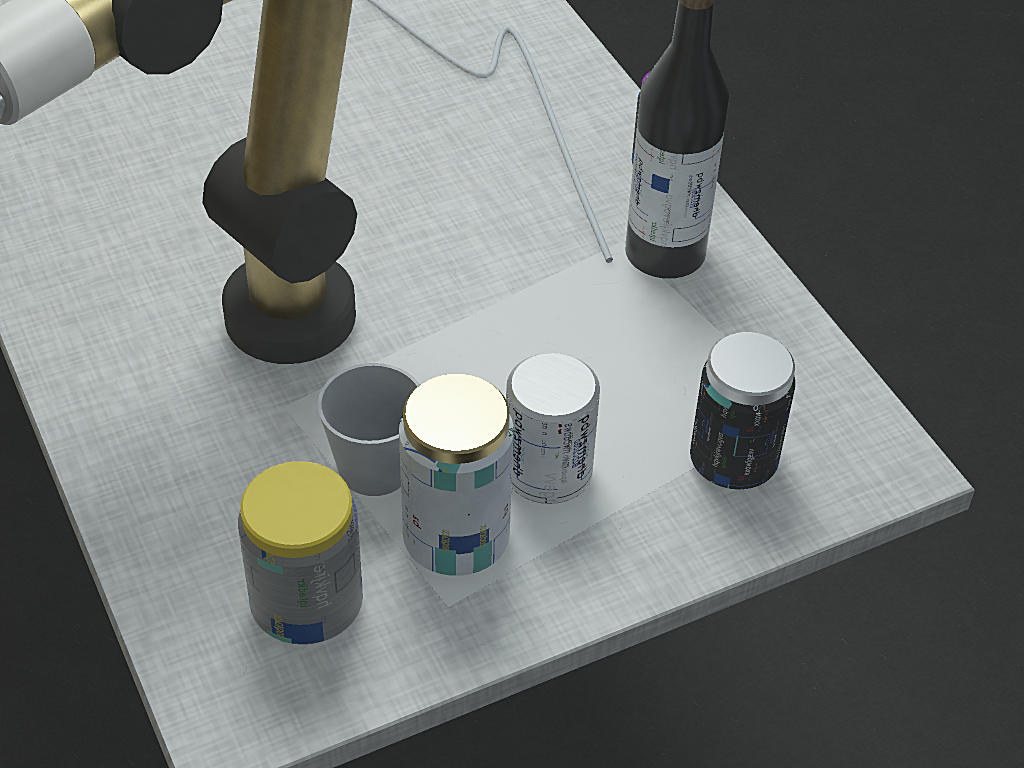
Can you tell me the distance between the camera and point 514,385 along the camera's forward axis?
1385 millimetres

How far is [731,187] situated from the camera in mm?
2826

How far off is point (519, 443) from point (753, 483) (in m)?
0.20

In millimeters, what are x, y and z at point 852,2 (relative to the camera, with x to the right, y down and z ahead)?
(613, -687, 3168)

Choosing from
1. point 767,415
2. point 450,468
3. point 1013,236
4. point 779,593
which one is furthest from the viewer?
point 1013,236

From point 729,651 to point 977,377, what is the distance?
2.048 ft

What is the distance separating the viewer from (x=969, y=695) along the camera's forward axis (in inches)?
86.58

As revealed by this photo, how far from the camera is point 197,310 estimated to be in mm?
1585

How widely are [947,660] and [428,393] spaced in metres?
1.15

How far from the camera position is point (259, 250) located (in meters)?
1.44

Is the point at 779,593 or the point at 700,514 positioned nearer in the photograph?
the point at 700,514

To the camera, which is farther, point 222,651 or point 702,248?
point 702,248

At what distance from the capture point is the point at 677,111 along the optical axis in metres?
1.49

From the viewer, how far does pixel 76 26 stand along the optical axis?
1.23 meters

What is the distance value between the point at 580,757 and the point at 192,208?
2.816ft

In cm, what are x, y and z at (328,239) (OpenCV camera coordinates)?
(-15.3, -12.1, 147.1)

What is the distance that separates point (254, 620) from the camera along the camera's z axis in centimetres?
136.3

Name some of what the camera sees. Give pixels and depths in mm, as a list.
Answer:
- jar [301, 552]: 1262 mm
- can [552, 426]: 1369 mm
